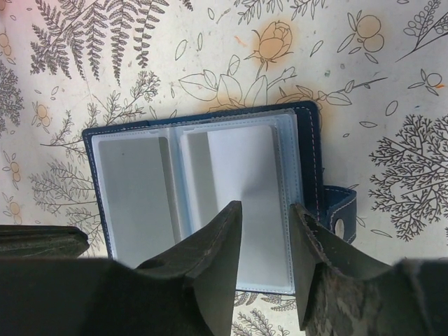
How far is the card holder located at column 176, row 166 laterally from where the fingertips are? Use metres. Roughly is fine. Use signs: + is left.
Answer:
+0.05
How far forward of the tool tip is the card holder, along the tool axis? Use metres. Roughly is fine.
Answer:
0.03
